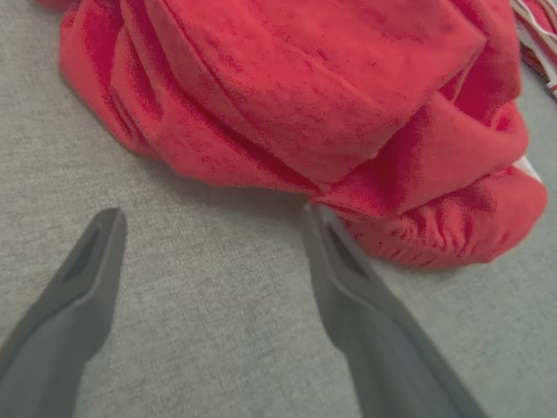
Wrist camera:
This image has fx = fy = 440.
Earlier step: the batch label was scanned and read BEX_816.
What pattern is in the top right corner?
Red and white stripes
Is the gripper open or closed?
The gripper is open, with its two fingers apart.
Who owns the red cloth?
The photo can't tell who owns the red cloth.
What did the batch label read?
The batch label read BEX_816.
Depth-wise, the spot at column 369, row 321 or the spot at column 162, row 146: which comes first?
The spot at column 369, row 321.
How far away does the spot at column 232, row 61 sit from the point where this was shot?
Roughly 4.4 in.
